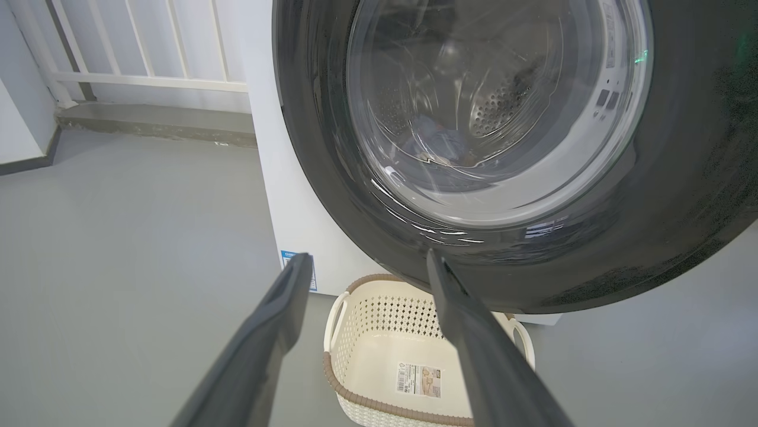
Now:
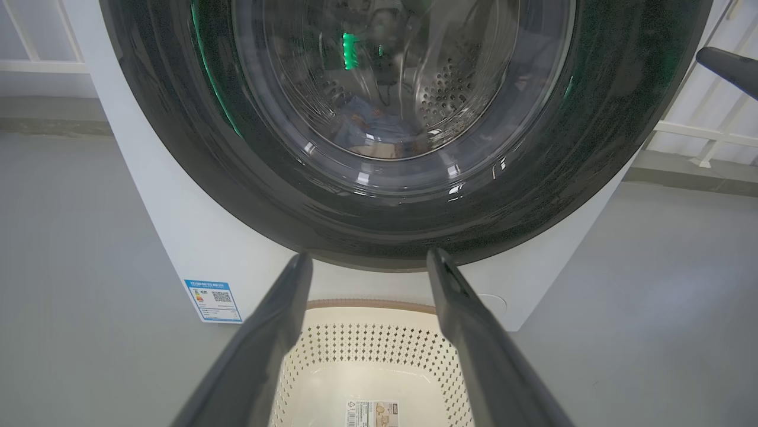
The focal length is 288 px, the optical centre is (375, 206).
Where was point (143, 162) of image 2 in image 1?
[270, 158]
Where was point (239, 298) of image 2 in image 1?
[317, 270]
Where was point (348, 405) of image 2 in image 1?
[399, 366]
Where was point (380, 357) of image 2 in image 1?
[427, 331]
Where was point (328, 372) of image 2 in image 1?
[384, 338]
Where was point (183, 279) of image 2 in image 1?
[280, 249]
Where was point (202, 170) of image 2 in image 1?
[315, 164]
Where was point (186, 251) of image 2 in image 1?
[286, 227]
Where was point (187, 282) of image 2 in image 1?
[282, 253]
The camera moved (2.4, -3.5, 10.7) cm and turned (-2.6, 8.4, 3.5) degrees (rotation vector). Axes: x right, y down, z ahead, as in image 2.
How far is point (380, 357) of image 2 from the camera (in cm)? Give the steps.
Match in image 1: (427, 331)
Lens distortion: small
Corrected for the turn = (427, 331) rotated by (2.6, -8.4, -3.5) degrees = (391, 312)
Parallax in y = 312 − 357 = -45 px
Pixels from centre = 312 − 206 = 106 px
Depth = (focal length × move down − pixels from centre × move ahead) ÷ parallax = (288 × (-3.5) − 106 × 10.7) ÷ (-45) = (-1008 − 1134.2) ÷ (-45) = -2142.2 ÷ (-45) = 47.6 cm
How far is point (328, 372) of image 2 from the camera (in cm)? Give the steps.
Match in image 1: (384, 338)
Lens distortion: small
Corrected for the turn = (384, 338) rotated by (2.6, -8.4, -3.5) degrees = (349, 323)
Parallax in y = 323 − 372 = -49 px
Pixels from centre = 323 − 206 = 117 px
Depth = (focal length × move down − pixels from centre × move ahead) ÷ parallax = (288 × (-3.5) − 117 × 10.7) ÷ (-49) = (-1008 − 1251.9) ÷ (-49) = -2259.9 ÷ (-49) = 46.1 cm
